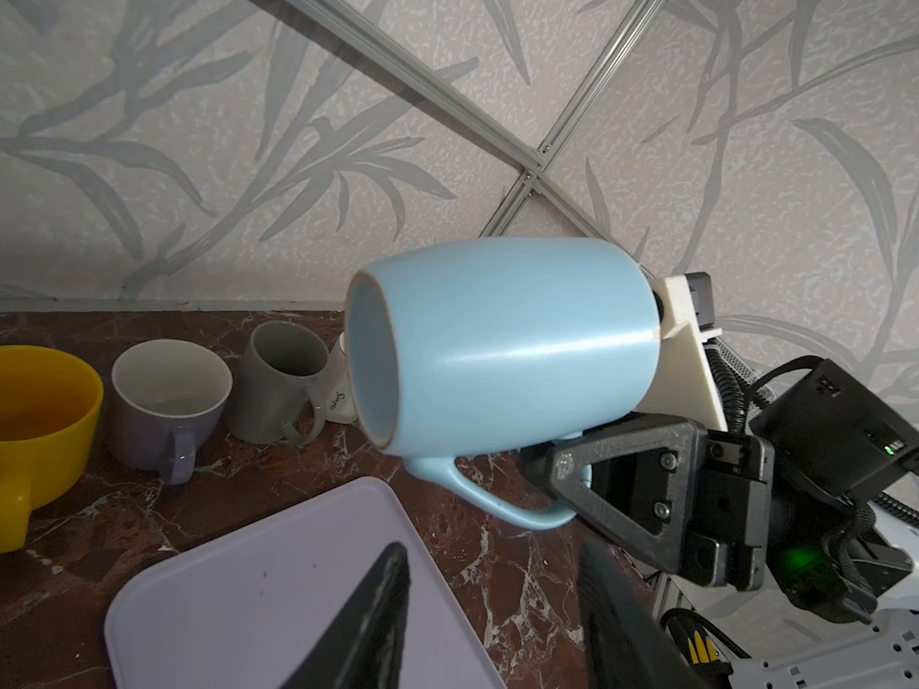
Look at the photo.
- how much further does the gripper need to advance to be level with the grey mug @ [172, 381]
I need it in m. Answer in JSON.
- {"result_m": 0.269}
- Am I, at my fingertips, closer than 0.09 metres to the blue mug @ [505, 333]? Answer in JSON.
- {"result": true}
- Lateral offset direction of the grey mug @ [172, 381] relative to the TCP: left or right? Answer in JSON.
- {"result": "left"}
